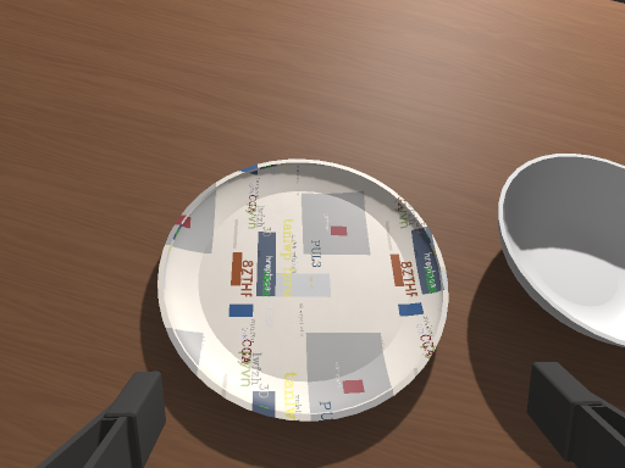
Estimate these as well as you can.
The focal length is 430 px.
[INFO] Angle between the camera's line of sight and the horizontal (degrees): 57
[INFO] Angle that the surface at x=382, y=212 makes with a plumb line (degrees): 69
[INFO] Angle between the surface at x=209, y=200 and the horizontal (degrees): 34
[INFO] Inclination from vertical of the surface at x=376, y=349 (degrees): 89
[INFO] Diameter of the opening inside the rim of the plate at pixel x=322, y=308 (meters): 0.185
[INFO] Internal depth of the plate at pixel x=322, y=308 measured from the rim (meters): 0.011
